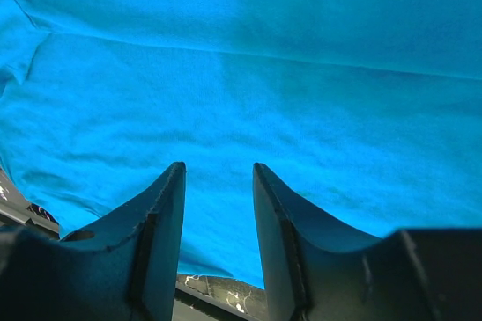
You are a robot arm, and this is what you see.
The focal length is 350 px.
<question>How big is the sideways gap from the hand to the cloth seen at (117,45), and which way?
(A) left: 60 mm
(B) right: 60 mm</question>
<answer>A</answer>
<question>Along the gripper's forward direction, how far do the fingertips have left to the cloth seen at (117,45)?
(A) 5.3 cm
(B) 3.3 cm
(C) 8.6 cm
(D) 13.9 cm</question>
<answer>C</answer>
